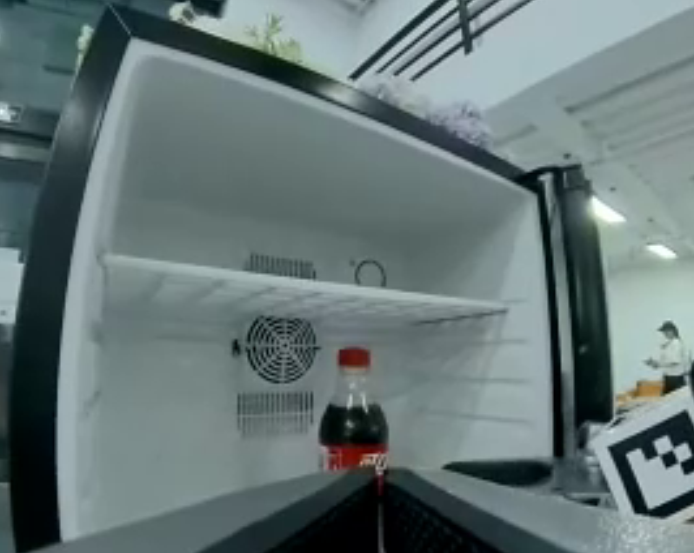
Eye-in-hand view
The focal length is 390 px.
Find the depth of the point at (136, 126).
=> 10 in
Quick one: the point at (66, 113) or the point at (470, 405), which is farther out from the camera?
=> the point at (470, 405)
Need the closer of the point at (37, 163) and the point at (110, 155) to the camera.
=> the point at (110, 155)
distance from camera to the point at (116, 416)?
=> 13 in
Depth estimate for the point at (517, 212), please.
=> 15 in
